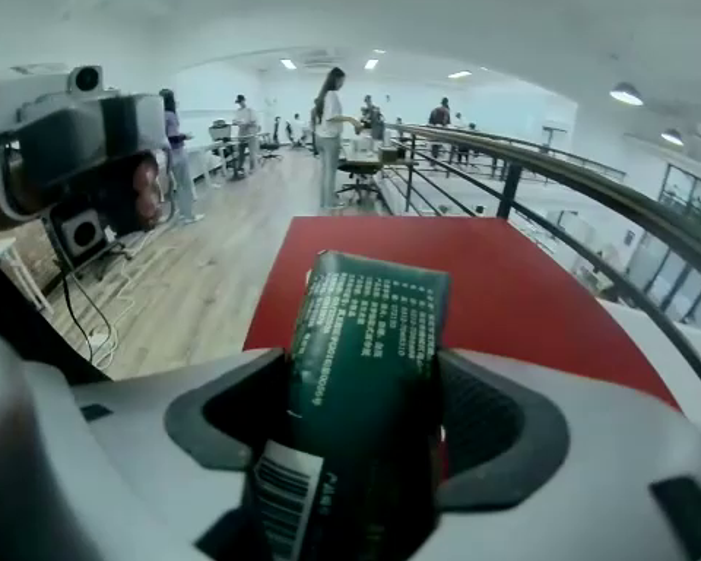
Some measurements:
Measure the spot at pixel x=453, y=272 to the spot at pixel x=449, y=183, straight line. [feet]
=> 12.9 feet
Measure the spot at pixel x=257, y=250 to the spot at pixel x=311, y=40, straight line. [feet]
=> 10.5 feet
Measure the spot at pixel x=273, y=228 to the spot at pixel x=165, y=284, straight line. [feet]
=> 4.2 feet
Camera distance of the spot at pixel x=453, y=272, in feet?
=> 1.7 feet
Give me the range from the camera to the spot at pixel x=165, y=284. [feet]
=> 5.4 feet
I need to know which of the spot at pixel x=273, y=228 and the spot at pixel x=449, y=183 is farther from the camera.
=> The spot at pixel x=449, y=183
